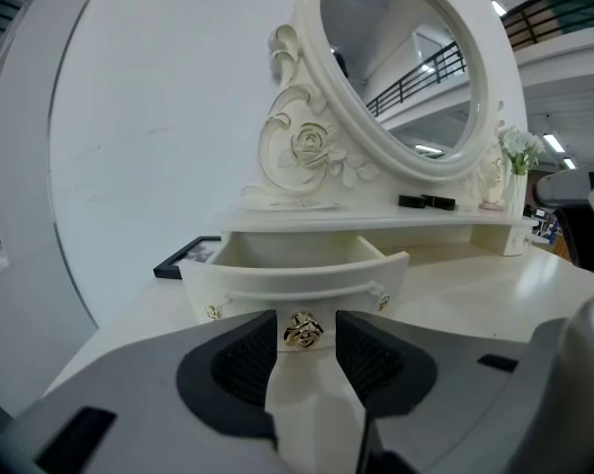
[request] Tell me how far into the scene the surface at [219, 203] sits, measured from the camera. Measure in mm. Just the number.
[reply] 322
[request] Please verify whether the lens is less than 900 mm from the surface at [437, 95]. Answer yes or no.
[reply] No
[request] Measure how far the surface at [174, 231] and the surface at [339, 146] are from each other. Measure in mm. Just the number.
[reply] 384
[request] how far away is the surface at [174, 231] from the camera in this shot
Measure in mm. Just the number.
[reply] 339
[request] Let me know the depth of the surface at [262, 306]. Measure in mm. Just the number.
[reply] 113
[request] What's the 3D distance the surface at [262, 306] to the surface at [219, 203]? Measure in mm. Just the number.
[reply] 272
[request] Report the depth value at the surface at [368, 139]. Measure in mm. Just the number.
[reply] 245
